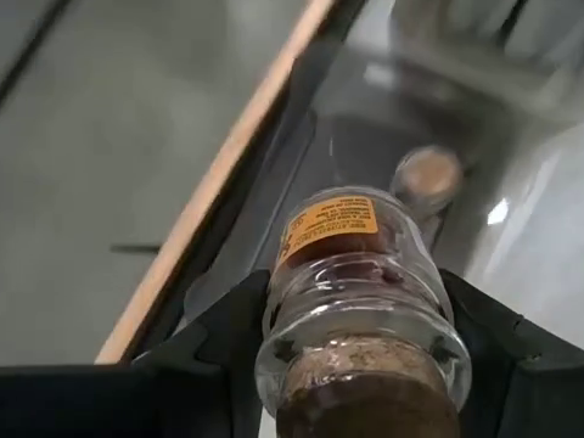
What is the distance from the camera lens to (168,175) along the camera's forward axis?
50.12 inches

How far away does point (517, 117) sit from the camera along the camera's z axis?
0.965 feet

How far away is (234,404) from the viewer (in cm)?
6.7

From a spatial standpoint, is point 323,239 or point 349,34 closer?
point 323,239

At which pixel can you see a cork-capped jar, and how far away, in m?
[359, 319], 0.063 m

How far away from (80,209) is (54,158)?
0.216 m

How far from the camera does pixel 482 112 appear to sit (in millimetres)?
299

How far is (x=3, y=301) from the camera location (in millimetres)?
1287

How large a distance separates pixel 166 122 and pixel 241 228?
1110mm

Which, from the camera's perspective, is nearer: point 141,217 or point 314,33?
point 314,33

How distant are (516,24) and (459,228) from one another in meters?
0.143

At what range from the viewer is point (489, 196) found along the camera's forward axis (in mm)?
288

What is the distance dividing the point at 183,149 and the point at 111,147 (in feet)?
0.825

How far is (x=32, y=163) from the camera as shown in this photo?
1.368m

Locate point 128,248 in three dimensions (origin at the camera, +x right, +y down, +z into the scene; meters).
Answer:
(-0.508, 0.093, 1.249)

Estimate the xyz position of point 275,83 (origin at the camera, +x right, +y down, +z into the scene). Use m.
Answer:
(-0.013, -0.111, 0.323)

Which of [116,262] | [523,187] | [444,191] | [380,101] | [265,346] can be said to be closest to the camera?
[265,346]

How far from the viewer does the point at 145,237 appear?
1245 millimetres
